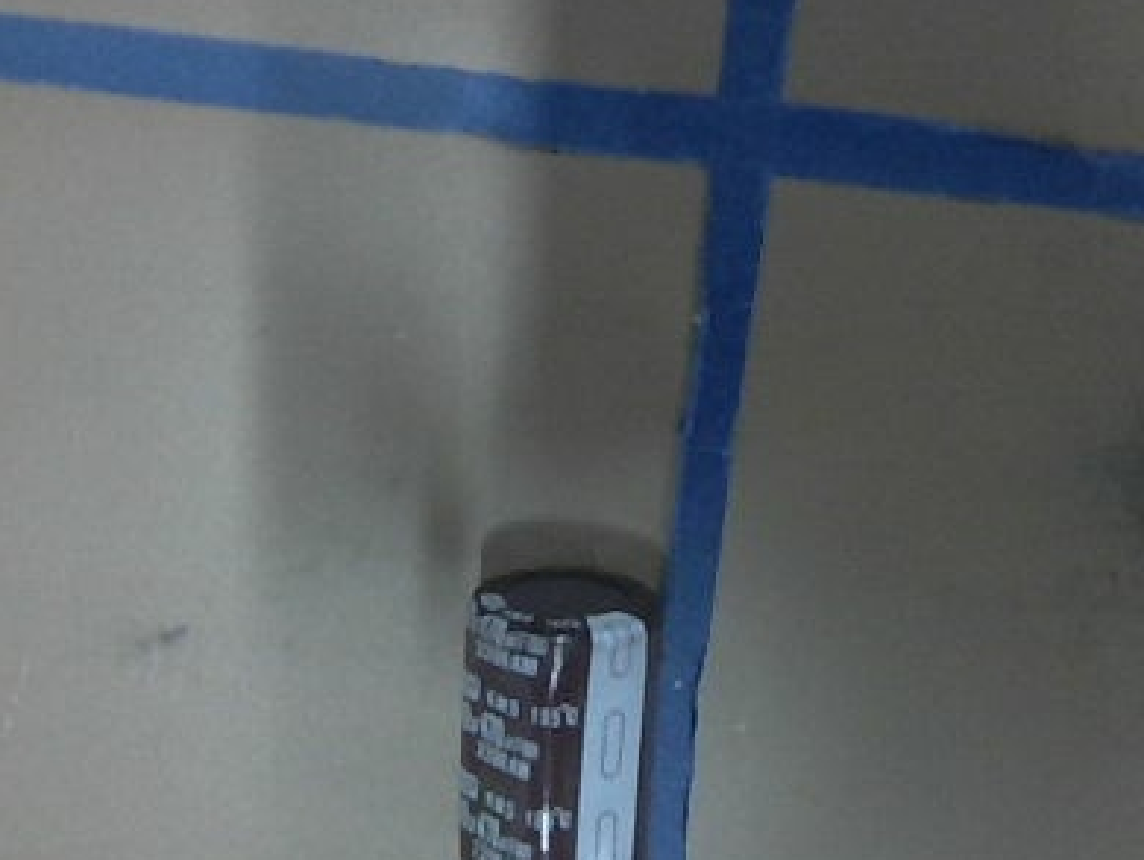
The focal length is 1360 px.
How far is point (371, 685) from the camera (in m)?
0.227
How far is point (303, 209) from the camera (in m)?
0.208
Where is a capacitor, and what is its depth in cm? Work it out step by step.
Position in the image: (558, 644)
Edge pixels: (460, 752), (642, 763)
Span in pixels = √((642 − 460)² + (763 − 752)²) = 182 px
Actual span ≈ 2.8 cm
Distance = focal length × actual span / span in pixels = 1360 × 2.8 / 182 = 20.9 cm
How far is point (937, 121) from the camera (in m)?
0.205
